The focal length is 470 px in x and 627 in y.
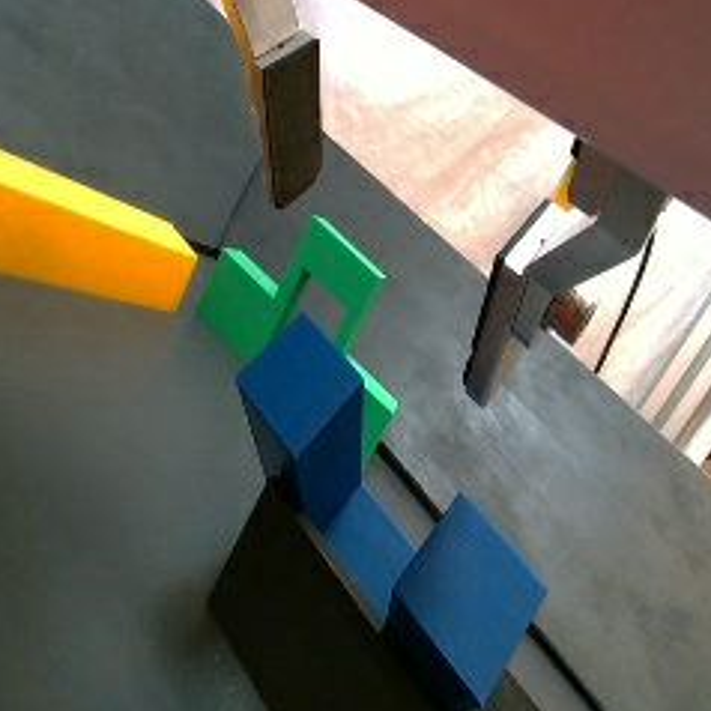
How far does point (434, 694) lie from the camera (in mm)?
140

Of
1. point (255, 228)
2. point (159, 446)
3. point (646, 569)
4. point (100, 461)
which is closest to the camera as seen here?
point (100, 461)

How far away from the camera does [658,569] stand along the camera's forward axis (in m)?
0.362

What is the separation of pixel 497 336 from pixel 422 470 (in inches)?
10.87

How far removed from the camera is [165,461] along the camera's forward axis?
0.722ft

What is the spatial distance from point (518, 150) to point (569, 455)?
1.013 feet

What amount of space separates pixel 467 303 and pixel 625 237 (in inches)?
15.20

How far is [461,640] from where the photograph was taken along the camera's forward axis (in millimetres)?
118

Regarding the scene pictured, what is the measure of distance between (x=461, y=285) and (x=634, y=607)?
258mm

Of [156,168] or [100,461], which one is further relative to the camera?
[156,168]

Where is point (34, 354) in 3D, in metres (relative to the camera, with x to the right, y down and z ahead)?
(-0.149, -0.001, 0.213)

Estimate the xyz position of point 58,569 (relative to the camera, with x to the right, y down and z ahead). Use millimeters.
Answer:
(-97, 52, 150)

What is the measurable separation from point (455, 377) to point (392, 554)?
0.257 meters

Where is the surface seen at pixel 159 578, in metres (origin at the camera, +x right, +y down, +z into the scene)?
(-0.073, 0.063, 0.173)

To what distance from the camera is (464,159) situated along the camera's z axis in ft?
1.955

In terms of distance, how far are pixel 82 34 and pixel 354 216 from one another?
27.8cm

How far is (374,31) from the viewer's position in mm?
655

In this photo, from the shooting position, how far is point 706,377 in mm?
479

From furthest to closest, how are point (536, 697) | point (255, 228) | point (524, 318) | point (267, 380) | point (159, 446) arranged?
point (255, 228), point (536, 697), point (159, 446), point (267, 380), point (524, 318)

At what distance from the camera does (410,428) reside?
1.332ft

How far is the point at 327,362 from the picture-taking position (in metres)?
0.153

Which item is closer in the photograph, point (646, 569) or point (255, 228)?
point (646, 569)

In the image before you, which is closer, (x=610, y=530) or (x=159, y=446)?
(x=159, y=446)
